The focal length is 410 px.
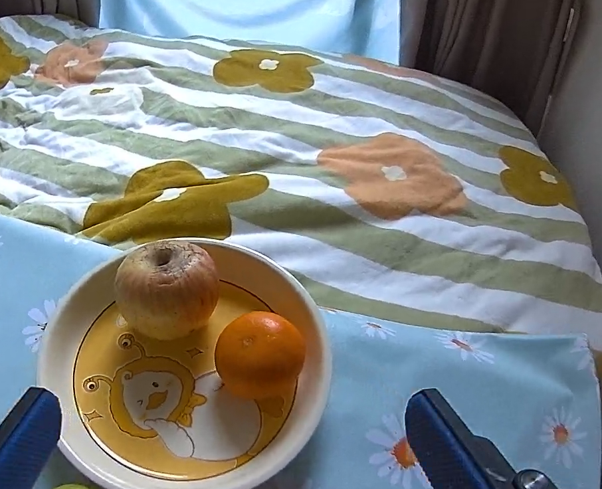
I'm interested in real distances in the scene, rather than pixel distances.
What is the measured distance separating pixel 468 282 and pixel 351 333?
363 millimetres

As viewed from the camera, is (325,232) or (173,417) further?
(325,232)

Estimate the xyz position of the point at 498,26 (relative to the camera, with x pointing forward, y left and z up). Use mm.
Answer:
(1068, -660, 698)

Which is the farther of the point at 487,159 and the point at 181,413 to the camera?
the point at 487,159

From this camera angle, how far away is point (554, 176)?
845 millimetres

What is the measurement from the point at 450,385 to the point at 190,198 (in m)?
0.477

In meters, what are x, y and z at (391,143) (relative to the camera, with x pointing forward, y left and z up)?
(0.827, -0.193, 0.212)

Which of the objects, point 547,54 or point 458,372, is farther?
point 547,54

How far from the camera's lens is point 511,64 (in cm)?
114.3

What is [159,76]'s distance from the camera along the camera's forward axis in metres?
0.916

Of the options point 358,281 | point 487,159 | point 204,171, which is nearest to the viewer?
point 358,281

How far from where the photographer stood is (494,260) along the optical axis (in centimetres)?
63.4

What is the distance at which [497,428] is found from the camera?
27.3cm

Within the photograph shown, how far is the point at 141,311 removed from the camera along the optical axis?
0.242 metres

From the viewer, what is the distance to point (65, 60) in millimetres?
989

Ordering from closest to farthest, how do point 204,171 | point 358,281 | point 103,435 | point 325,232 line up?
1. point 103,435
2. point 358,281
3. point 325,232
4. point 204,171

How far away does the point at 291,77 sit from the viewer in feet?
3.137

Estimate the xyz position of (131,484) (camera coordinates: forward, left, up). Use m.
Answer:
(0.190, 0.094, -0.139)

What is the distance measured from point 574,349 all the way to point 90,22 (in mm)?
1735

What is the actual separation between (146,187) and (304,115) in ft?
1.266

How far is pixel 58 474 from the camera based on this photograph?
0.206 meters

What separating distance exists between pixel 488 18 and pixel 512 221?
0.799m

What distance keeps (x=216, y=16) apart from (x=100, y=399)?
4.731 feet
